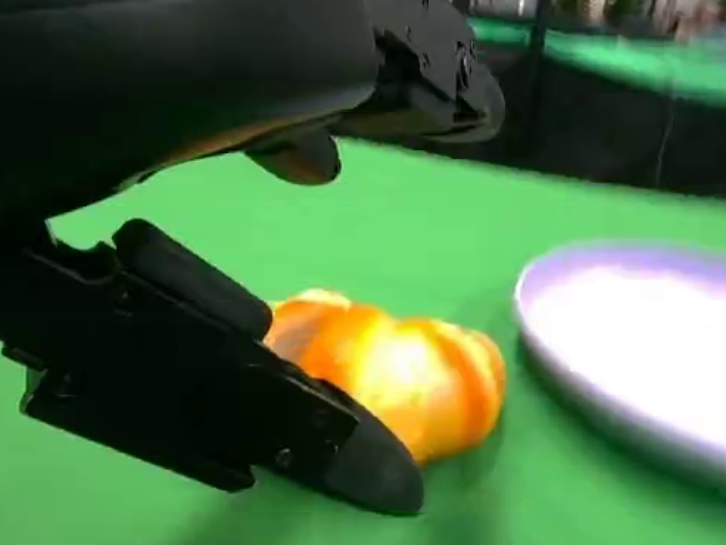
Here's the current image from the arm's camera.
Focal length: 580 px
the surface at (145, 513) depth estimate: 0.187 m
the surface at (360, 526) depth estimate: 0.186 m
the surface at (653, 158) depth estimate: 0.977 m
